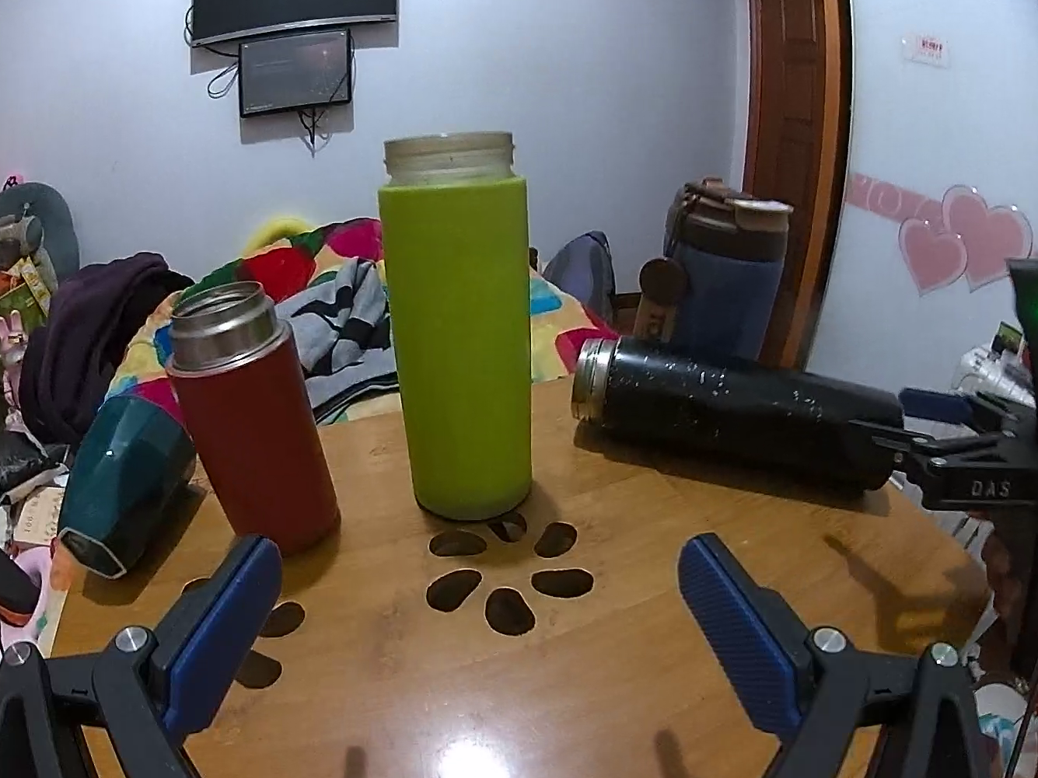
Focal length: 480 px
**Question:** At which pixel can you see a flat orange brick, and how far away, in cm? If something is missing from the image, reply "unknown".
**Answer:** unknown

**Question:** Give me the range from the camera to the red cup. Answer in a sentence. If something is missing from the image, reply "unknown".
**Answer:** The camera is 17.9 cm from the red cup.

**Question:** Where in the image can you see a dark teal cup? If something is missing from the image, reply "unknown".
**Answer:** [124, 476]

